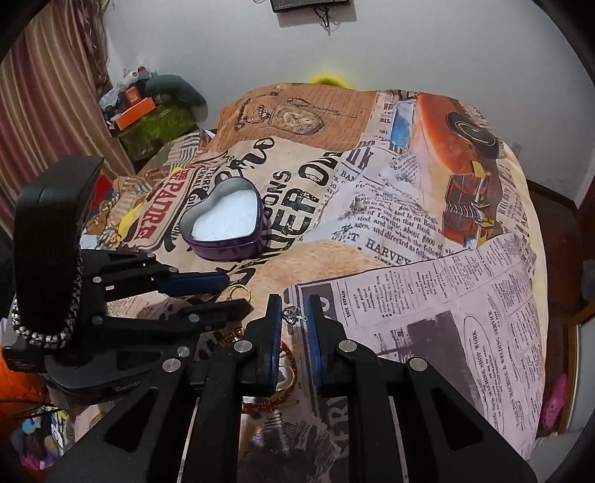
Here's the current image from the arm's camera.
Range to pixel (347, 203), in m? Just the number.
0.263
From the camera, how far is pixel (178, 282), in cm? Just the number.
15.5
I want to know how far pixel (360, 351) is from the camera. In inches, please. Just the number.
2.9
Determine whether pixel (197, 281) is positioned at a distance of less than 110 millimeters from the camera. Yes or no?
No.
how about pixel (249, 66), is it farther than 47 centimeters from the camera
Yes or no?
Yes.
